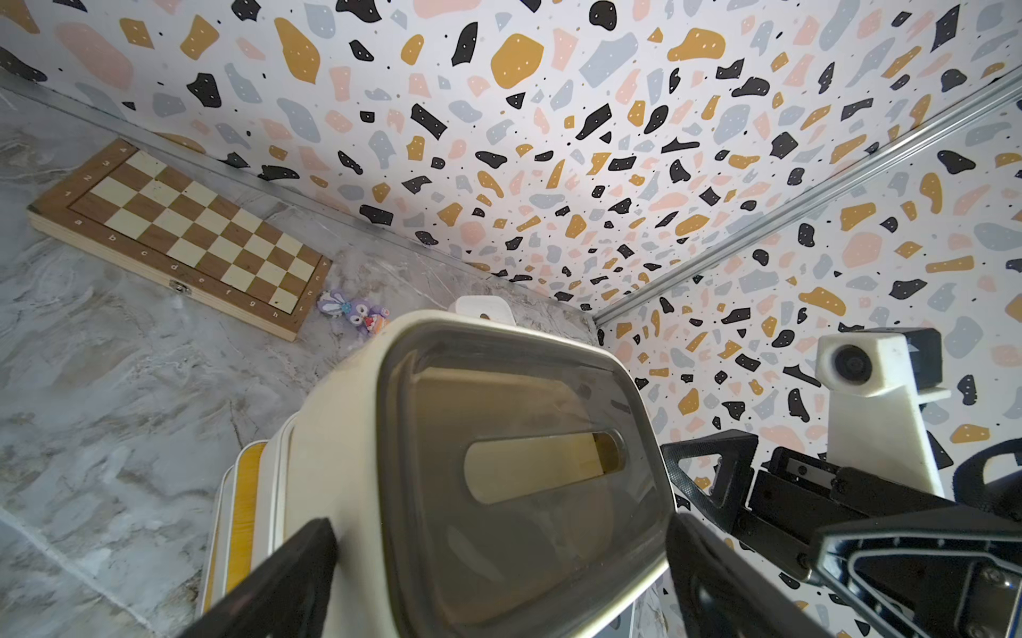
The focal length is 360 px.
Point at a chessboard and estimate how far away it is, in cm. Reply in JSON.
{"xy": [129, 209], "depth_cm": 37.5}
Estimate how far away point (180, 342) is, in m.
0.386
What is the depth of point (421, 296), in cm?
63.0
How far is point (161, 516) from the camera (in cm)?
32.9
